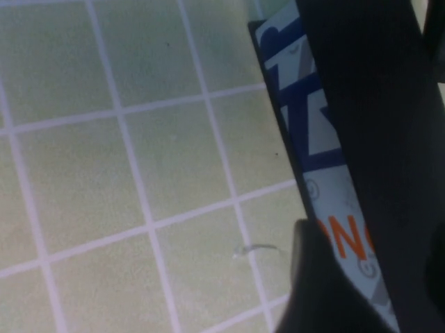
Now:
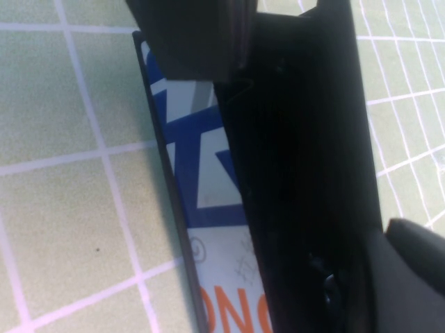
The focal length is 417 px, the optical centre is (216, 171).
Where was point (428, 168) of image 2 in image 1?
out of view
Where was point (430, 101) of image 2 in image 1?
out of view
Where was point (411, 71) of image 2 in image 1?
out of view
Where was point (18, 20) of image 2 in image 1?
out of view
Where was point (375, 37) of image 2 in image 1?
out of view
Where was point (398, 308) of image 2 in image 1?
on the gripper
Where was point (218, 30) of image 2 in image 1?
out of view
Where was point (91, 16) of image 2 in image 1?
out of view
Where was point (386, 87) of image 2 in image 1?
out of view
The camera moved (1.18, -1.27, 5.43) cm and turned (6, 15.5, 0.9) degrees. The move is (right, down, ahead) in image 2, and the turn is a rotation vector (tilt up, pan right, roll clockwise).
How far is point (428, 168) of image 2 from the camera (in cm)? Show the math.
Same point in image 1: out of view, so can't triangulate
Estimated depth ≈ 32.9 cm
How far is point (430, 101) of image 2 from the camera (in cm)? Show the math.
Same point in image 1: out of view, so can't triangulate
Estimated depth ≈ 36.2 cm
